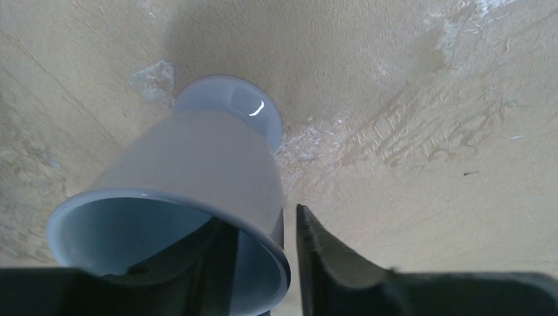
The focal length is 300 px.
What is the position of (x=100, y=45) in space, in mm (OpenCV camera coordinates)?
(-92, -58, 155)

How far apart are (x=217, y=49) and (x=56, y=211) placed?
100mm

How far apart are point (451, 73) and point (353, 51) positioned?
5.1 centimetres

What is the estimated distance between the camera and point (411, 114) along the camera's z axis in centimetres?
16.6

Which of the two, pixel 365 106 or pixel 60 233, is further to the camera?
pixel 365 106

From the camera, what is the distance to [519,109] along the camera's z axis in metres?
0.158

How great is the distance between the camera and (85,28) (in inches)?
5.94

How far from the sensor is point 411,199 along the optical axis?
0.208 metres

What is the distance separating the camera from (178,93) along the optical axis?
17.0cm

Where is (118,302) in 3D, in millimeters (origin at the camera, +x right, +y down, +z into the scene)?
(-24, 22, 45)

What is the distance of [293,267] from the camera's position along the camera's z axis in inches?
10.94

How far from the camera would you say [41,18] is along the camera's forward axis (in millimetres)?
149

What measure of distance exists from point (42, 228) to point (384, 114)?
30.5cm

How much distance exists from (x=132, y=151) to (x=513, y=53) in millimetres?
173

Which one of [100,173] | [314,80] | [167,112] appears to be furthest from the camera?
[100,173]

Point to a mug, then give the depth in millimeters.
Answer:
(192, 170), 94 millimeters

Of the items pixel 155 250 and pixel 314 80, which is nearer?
pixel 155 250

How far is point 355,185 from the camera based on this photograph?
20.4 cm
